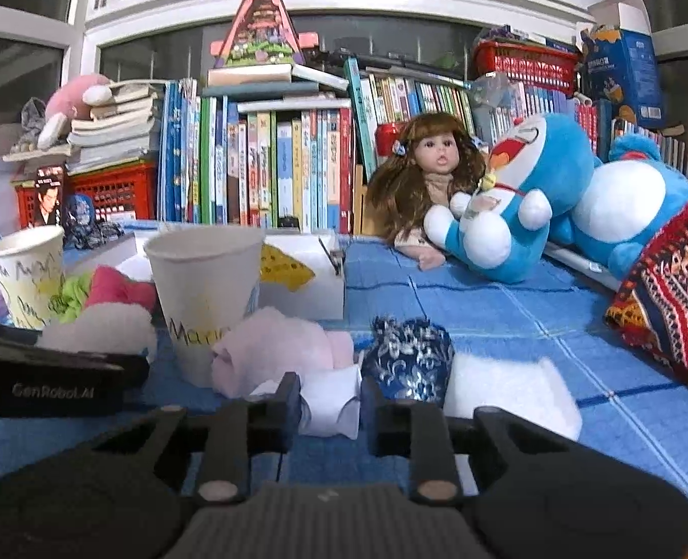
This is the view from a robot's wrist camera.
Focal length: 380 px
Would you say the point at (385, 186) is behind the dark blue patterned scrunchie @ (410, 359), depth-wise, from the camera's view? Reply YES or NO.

YES

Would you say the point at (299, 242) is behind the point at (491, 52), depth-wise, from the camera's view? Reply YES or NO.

NO

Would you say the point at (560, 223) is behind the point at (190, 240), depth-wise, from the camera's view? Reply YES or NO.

YES

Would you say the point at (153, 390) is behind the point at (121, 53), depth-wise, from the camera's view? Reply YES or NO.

NO

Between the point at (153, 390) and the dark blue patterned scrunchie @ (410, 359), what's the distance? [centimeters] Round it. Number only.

16

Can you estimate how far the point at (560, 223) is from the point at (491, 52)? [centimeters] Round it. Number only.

40

